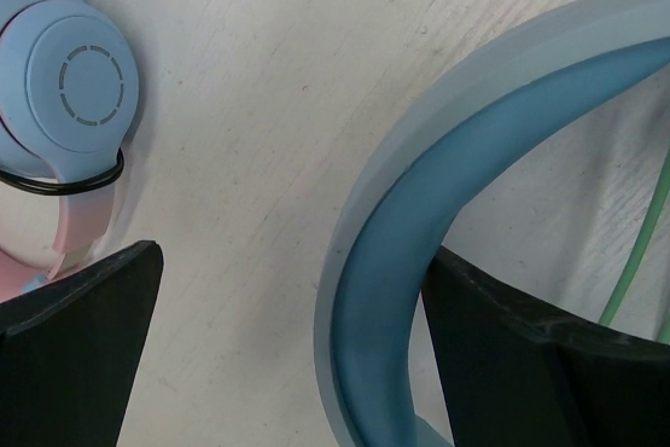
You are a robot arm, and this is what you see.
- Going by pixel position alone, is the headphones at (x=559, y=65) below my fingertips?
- No.
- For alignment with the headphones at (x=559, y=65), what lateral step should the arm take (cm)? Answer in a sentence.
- The left/right gap between the gripper fingers and the headphones at (x=559, y=65) measures 5.5 centimeters right.
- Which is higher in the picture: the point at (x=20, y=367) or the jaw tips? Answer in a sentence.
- In the picture, the jaw tips appear higher than the point at (x=20, y=367).
